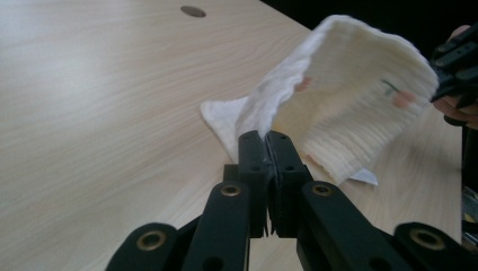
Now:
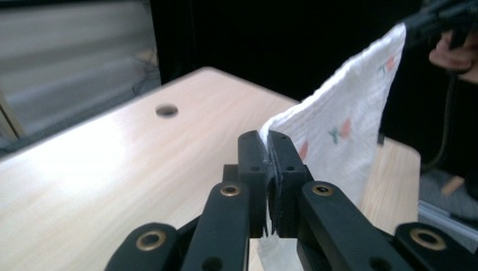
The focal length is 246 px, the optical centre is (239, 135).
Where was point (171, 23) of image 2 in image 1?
out of view
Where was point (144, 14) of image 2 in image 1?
out of view
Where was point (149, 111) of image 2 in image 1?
[172, 5]
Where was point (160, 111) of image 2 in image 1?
[185, 9]
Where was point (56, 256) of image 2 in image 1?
[43, 105]
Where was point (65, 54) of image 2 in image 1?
out of view
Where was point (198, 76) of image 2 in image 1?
out of view
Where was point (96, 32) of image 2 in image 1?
out of view
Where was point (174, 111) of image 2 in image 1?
[201, 15]
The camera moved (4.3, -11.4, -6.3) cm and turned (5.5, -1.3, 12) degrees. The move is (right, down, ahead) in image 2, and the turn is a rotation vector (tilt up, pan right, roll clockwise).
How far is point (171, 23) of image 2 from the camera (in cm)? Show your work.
Same point in image 1: out of view, so can't triangulate
Estimated depth ≈ 133.2 cm
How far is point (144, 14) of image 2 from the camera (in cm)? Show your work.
Same point in image 1: out of view, so can't triangulate
Estimated depth ≈ 167.7 cm
